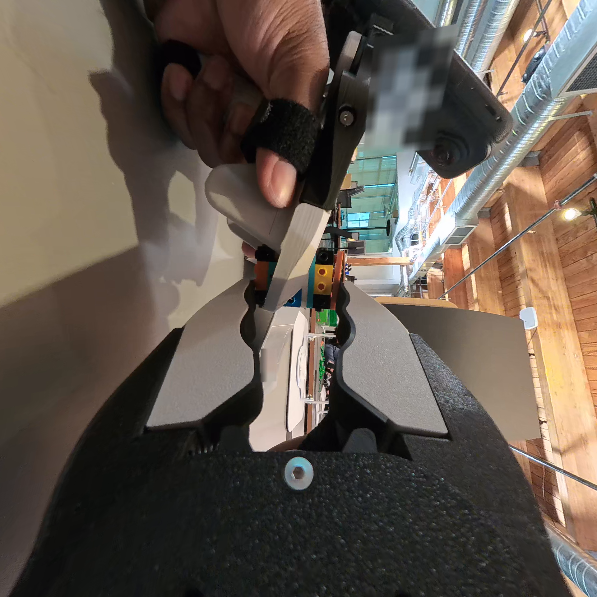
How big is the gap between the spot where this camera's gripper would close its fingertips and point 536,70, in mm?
3596

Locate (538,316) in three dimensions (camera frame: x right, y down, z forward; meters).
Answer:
(2.851, 0.212, 2.973)

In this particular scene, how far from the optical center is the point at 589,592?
1809 mm

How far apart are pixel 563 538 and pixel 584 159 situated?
373.2 cm

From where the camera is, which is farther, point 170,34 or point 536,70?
point 536,70

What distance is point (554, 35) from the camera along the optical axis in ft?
9.06

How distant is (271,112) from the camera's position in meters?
0.10

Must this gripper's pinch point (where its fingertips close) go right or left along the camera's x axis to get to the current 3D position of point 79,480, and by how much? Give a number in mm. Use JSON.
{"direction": "left", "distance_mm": 45}

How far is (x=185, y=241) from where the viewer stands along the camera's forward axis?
0.550 ft

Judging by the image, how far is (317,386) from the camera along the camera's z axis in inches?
72.43

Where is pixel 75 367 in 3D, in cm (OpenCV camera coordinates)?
(-9.0, 2.8, 10.1)

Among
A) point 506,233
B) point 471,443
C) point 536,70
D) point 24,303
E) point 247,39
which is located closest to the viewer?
point 471,443

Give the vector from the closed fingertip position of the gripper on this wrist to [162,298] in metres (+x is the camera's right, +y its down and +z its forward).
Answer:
(-0.080, 0.008, 0.003)

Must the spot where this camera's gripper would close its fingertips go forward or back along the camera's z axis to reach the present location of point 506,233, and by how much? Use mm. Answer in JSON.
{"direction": "forward", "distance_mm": 3792}

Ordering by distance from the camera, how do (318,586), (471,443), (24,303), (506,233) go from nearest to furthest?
1. (318,586)
2. (471,443)
3. (24,303)
4. (506,233)

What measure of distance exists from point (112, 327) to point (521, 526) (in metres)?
0.15

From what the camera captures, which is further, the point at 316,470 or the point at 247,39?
the point at 247,39

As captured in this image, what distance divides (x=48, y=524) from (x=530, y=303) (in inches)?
165.52

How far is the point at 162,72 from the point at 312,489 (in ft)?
0.66

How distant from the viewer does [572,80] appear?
1910 mm

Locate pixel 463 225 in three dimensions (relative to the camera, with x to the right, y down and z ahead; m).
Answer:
(2.618, -1.157, 3.975)

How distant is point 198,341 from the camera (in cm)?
8.6

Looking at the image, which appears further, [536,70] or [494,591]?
[536,70]

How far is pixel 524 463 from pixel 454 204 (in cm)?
393.4

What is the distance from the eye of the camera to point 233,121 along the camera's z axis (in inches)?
5.09

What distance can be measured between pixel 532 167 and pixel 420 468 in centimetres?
495.2

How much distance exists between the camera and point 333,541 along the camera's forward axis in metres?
0.04
